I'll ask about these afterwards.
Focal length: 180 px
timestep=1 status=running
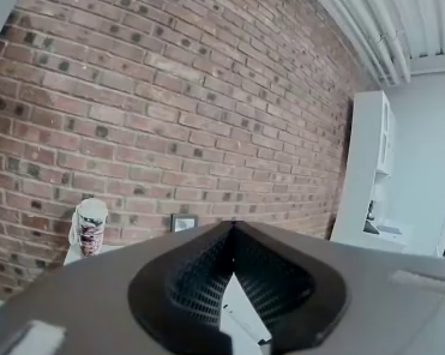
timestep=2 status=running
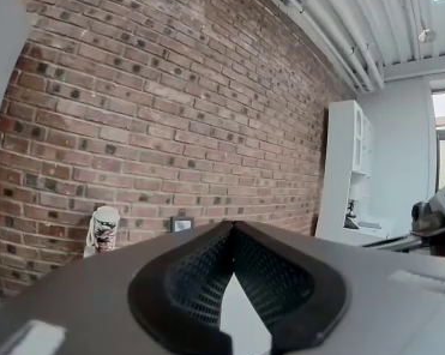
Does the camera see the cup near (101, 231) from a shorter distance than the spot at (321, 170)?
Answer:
Yes.
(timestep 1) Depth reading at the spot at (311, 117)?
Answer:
Estimated at 102.7cm.
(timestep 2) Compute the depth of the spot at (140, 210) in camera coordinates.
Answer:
Looks like 73.5cm.
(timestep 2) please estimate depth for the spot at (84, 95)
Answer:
Somewhere near 52.7cm.
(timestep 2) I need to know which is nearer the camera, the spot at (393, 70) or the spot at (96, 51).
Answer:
The closer one is the spot at (96, 51).
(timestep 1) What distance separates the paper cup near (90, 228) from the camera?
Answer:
Somewhere near 46.1cm.
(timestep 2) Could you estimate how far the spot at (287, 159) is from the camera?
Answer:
Close to 125.1cm.
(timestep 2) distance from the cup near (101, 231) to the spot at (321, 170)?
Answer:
That's roughly 169.9cm.
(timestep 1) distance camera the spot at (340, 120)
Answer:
About 124.4cm from the camera.
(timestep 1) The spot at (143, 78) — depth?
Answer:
Looks like 52.3cm.
